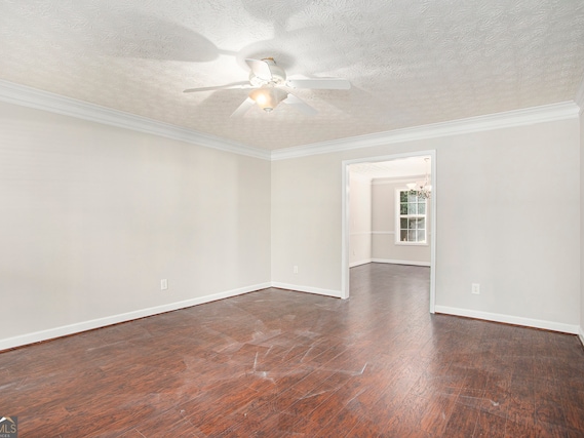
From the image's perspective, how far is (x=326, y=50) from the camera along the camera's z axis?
2450 millimetres

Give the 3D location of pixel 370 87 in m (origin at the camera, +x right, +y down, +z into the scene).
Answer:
(0.73, -1.24, 3.11)

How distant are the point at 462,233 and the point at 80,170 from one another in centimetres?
456

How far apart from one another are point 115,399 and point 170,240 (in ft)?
7.86

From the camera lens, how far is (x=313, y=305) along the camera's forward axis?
4.73 meters

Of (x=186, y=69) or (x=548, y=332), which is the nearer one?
(x=186, y=69)

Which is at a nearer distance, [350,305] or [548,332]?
[548,332]

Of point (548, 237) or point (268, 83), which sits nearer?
point (268, 83)

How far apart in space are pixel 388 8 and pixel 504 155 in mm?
2794

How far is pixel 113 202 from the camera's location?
12.3 ft

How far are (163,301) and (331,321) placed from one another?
220 cm

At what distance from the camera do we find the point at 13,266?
2995mm

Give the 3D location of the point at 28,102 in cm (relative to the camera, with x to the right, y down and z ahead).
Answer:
(-258, -114, 310)

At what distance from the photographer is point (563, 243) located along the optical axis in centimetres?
362

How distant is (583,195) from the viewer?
3.34 m

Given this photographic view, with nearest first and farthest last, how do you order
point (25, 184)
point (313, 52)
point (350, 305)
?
point (313, 52), point (25, 184), point (350, 305)

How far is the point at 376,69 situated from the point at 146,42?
180 cm

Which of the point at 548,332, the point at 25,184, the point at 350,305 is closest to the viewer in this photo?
the point at 25,184

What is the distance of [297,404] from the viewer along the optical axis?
7.06 feet

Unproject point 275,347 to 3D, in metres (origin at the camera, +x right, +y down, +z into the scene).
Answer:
(-0.16, 1.23, 3.12)

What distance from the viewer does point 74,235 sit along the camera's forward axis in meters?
3.40

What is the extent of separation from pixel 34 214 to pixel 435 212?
4.59 metres

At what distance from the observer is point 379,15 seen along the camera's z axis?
6.71 feet
